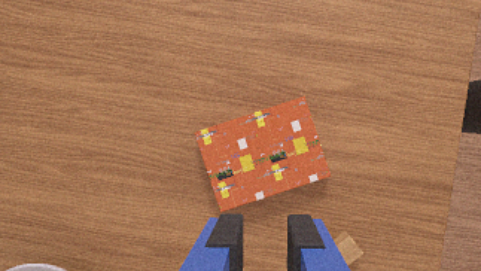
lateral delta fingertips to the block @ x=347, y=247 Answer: Roughly 8.7 centimetres right for the block @ x=347, y=247.
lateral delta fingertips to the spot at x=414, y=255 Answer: Roughly 16.6 centimetres right for the spot at x=414, y=255.
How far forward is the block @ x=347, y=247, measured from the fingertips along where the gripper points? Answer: 26.1 centimetres forward.
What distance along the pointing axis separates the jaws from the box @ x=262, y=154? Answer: Roughly 25.6 centimetres.
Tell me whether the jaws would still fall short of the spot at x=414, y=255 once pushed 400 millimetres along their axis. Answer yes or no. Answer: no
